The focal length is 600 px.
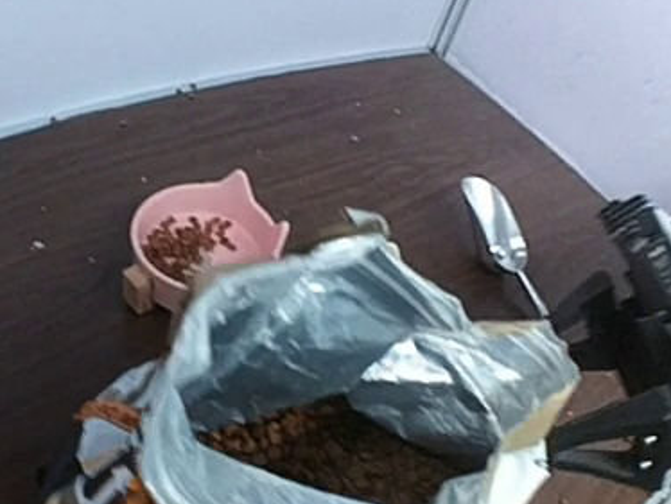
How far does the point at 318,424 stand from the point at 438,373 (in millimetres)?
62

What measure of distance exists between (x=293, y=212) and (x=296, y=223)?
0.051ft

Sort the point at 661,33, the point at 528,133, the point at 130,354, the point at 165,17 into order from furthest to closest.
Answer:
1. the point at 528,133
2. the point at 661,33
3. the point at 165,17
4. the point at 130,354

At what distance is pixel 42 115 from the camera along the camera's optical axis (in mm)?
646

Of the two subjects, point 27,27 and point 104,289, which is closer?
point 104,289

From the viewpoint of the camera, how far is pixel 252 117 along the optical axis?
28.99 inches

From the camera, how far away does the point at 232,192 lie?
1.810 ft

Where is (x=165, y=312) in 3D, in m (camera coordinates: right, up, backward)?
(-0.147, -0.052, -0.507)

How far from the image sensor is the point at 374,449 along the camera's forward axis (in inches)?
10.68

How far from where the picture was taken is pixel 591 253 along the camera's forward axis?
0.747 meters

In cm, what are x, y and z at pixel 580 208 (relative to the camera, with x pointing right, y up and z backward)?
(34.9, 6.5, -81.5)

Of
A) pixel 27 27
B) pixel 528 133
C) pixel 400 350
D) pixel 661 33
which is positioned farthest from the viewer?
pixel 528 133

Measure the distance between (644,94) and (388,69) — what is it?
403 millimetres

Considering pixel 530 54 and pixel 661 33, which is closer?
pixel 661 33

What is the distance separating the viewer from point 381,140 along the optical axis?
77.7 cm

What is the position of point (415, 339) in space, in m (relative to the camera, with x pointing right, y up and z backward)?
(0.033, -0.036, -0.245)

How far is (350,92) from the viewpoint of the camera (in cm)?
84.5

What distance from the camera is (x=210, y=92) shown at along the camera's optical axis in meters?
0.755

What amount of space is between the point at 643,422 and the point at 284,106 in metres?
0.625

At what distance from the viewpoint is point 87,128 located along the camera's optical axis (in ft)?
2.117

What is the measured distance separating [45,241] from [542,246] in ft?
1.861

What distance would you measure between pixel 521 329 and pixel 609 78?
0.766m

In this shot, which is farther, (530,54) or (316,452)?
(530,54)
